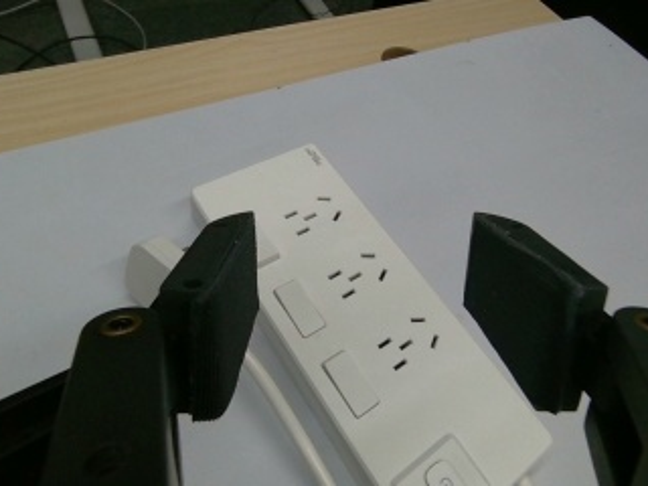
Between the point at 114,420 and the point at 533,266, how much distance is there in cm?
7.5

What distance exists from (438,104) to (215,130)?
0.181 metres

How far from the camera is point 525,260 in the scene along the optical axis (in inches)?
3.39

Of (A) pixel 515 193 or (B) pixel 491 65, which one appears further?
(B) pixel 491 65

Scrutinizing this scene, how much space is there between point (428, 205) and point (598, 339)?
231mm

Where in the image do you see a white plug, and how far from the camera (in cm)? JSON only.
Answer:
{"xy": [150, 268], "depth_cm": 21.3}

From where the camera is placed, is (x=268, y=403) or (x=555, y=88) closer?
(x=268, y=403)

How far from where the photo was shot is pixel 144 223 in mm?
260

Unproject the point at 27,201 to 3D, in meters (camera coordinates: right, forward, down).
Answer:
(-0.171, 0.255, -0.024)

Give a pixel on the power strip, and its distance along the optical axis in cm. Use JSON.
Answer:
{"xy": [349, 312], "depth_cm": 22.1}

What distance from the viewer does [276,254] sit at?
9.07 inches

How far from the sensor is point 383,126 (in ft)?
1.096

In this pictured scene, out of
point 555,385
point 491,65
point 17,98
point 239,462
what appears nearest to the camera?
point 555,385

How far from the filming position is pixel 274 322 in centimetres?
21.3

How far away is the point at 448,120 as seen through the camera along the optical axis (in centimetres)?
35.1

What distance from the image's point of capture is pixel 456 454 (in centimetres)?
19.5

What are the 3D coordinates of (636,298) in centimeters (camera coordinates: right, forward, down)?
(21.2, 29.1, 3.8)

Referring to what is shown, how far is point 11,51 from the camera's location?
3.999 feet

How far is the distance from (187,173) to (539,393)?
25.0 centimetres
